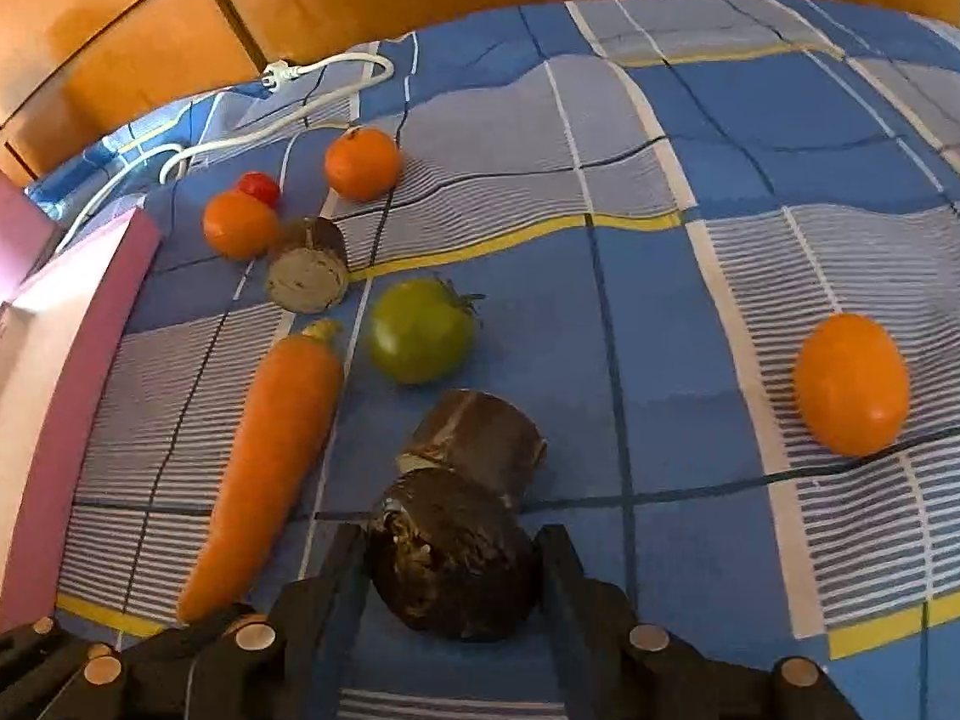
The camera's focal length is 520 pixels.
Q: Switching sharp focus from the carrot to the small red fruit seen at (260, 186), should the focus distance move nearer or farther?
A: farther
Q: Viewed upside down, would the small red fruit seen at (260, 186) look lower in the photo than the green fruit seen at (420, 331)?
A: yes
Q: If both were the same real size, which would look smaller in the photo: the small red fruit seen at (260, 186) or the green fruit seen at (420, 331)?
A: the small red fruit
Q: Suppose two grippers wait at opposite side edges of the image. Which one, right or left, has the shorter reach to the small red fruit seen at (260, 186)?
A: left
Q: Discarding the one that sits higher in the picture, which of the small red fruit seen at (260, 186) or the green fruit seen at (420, 331) is kept?
A: the green fruit
Q: Suppose a tracker confused the two and placed the green fruit seen at (420, 331) at the small red fruit seen at (260, 186)'s location. In the image, is its error toward the left or right?
A: left
